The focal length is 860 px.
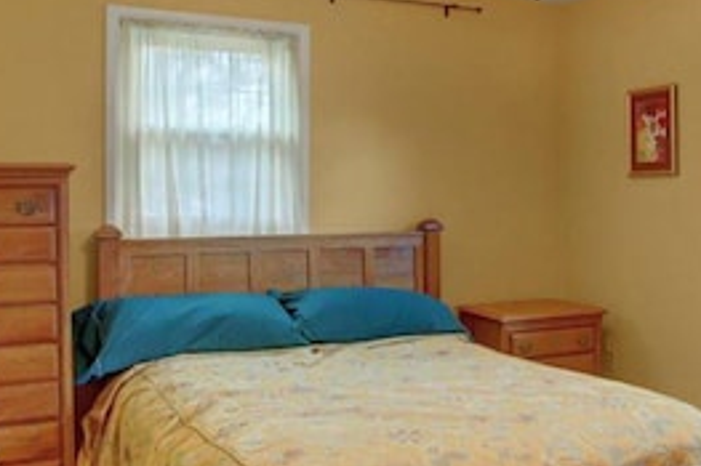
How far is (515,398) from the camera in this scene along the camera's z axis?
8.89 feet

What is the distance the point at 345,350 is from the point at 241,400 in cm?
92

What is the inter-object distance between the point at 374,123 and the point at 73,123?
1379 millimetres

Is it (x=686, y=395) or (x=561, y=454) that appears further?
(x=686, y=395)

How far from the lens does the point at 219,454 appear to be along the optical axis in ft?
7.73

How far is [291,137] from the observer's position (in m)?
4.26

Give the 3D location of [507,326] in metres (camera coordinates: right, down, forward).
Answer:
(0.77, 0.46, 4.15)

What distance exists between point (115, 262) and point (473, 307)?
1780 mm

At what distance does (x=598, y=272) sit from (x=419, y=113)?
1326 millimetres

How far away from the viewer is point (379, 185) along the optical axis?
14.7 feet

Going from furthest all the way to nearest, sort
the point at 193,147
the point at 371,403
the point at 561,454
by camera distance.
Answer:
the point at 193,147 > the point at 371,403 > the point at 561,454

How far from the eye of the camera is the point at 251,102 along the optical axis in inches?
165

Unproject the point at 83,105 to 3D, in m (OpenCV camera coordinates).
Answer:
(-1.11, -0.56, 3.98)

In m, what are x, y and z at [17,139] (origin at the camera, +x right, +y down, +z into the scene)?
(-1.35, -0.39, 3.90)

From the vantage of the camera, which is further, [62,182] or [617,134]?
[617,134]

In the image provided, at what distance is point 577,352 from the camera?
169 inches

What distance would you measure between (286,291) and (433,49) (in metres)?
1.52

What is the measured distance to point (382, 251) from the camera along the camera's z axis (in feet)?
14.3

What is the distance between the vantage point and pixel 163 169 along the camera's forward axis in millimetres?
4060

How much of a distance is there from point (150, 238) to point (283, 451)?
1982mm

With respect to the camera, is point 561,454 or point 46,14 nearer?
point 561,454

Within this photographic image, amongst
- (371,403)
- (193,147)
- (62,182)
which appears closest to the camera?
(371,403)

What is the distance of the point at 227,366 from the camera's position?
3313 mm
